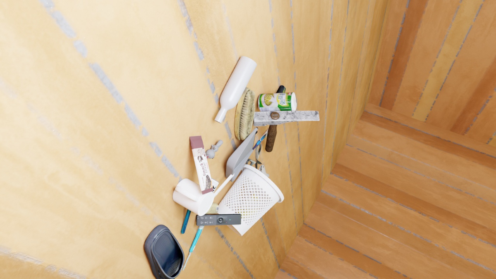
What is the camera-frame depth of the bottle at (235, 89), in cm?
100.0
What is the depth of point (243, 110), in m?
1.118
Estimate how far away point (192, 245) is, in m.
1.226
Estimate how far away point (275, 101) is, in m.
1.182
